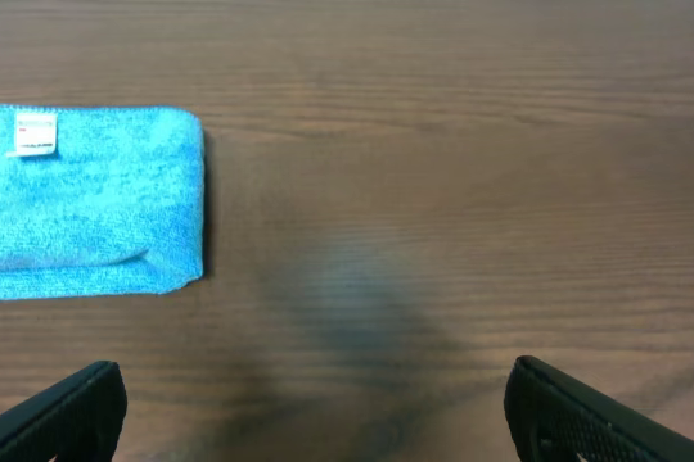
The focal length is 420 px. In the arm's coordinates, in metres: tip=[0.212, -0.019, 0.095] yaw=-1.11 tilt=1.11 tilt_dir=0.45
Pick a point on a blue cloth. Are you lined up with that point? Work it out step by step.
Blue cloth: at (68, 223)
Where the gripper would land, going straight down: (297, 458)
Gap right in the picture ≈ -0.119 m
Gap up in the picture ≈ 0.099 m
Picture right, in the arm's axes = (cos(yaw), sin(yaw)) = (cos(-1.11), sin(-1.11)) = (0.445, -0.896)
Picture up, in the arm's axes = (-sin(yaw), cos(yaw)) = (0.896, 0.445)
Move = gap right × picture right + gap up × picture up = -0.119 × (0.445, -0.896) + 0.099 × (0.896, 0.445) = (0.036, 0.151) m
Target = tip + move = (0.212, -0.019) + (0.036, 0.151) = (0.248, 0.132) m
Distance to move = √(0.036² + 0.151²) = 0.155 m
Lined up (within 0.02 m)? 0.155 ≥ 0.02, so no
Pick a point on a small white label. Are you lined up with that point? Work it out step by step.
Small white label: at (35, 136)
Where the gripper would land, going straight down: (297, 458)
Gap right in the picture ≈ -0.159 m
Gap up in the picture ≈ 0.161 m
Picture right, in the arm's axes = (cos(yaw), sin(yaw)) = (cos(-1.11), sin(-1.11)) = (0.445, -0.896)
Picture up, in the arm's axes = (-sin(yaw), cos(yaw)) = (0.896, 0.445)
Move = gap right × picture right + gap up × picture up = -0.159 × (0.445, -0.896) + 0.161 × (0.896, 0.445) = (0.074, 0.214) m
Target = tip + move = (0.212, -0.019) + (0.074, 0.214) = (0.286, 0.195) m
Distance to move = √(0.074² + 0.214²) = 0.226 m
Lined up (within 0.02 m)? 0.226 ≥ 0.02, so no
